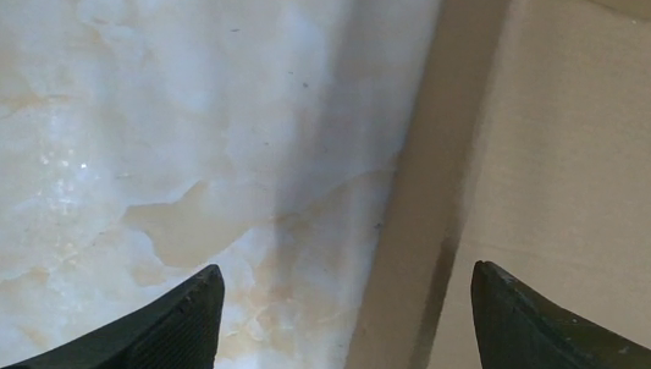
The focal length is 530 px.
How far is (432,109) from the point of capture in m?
0.17

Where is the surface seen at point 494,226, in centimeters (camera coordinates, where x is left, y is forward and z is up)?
(-6.4, 19.7, -1.6)

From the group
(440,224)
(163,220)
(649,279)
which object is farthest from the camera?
(649,279)

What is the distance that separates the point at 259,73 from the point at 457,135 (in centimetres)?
7.4

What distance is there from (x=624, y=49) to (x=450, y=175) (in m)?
0.10

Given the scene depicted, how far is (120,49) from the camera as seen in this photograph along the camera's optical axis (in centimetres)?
17.6

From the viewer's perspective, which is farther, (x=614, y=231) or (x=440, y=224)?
(x=614, y=231)

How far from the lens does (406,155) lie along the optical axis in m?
0.18

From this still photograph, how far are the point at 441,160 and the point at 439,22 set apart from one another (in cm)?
5.7

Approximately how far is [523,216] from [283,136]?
0.313ft

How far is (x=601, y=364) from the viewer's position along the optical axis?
0.250ft

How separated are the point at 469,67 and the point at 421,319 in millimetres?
69

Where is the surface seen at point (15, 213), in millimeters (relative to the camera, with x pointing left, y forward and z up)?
(105, 183, -10)

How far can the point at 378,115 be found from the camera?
18.7 cm

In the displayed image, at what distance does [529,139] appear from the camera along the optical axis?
0.19m

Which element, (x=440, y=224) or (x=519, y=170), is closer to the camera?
(x=440, y=224)

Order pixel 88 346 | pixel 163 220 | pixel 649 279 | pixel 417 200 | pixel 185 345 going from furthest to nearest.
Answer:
pixel 649 279 > pixel 163 220 > pixel 417 200 > pixel 185 345 > pixel 88 346

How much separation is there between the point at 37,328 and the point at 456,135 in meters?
0.16

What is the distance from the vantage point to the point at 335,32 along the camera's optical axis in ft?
0.59

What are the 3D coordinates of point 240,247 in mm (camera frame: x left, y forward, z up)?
(31, 192, -23)

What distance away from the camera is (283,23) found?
0.18m

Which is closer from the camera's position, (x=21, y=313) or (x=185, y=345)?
(x=185, y=345)

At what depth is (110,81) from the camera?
0.581ft
